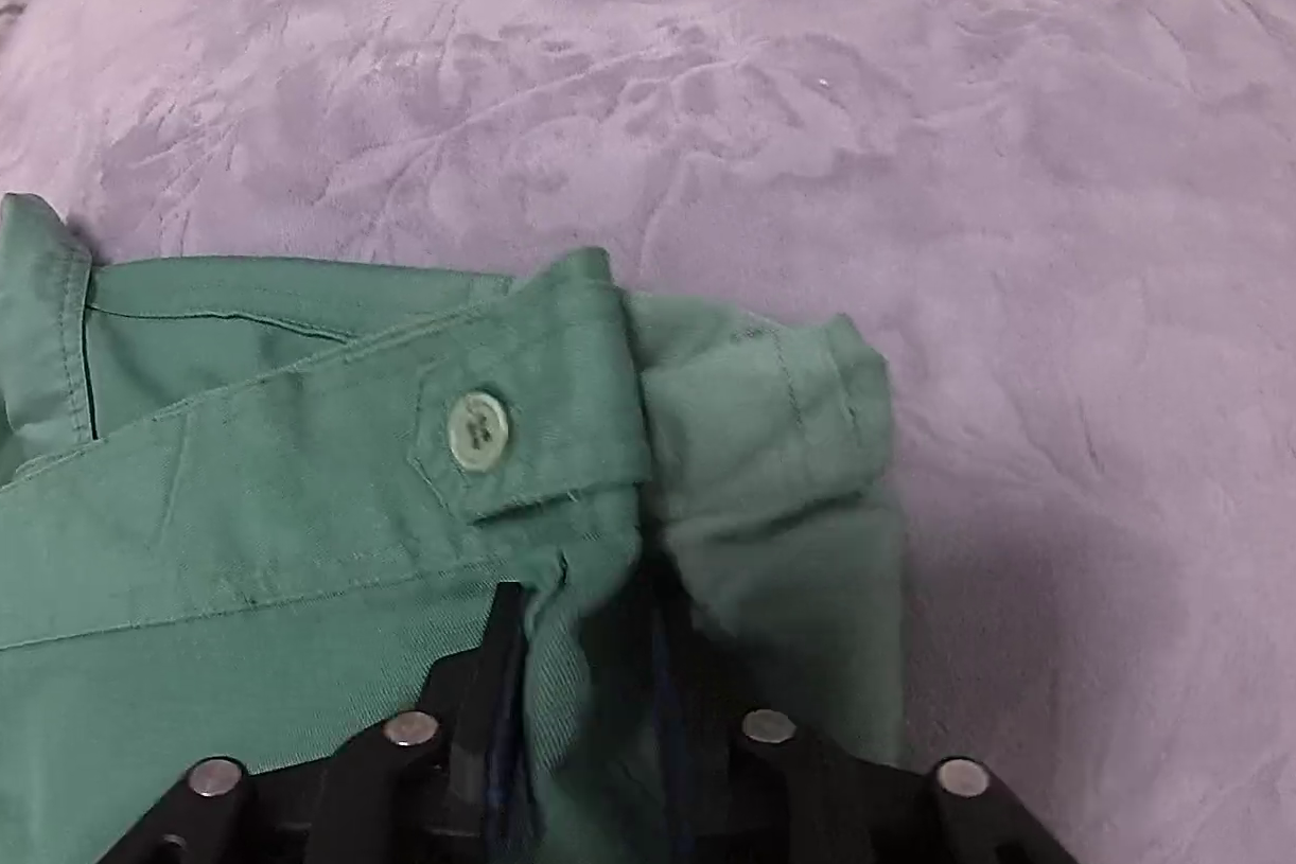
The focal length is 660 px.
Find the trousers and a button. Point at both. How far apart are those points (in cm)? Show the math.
Trousers: at (176, 566), depth ≈ 12.0 cm
Button: at (477, 432), depth ≈ 10.8 cm
Gap across the image ≈ 7.5 cm
Depth gap = 12.0 - 10.8 = 1.2 cm
Total distance = √(gap across the image² + depth gap²) = √(7.5² + 1.2²) = 7.6 cm
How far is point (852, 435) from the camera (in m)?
0.097
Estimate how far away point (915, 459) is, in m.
0.104
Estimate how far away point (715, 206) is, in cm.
12.6
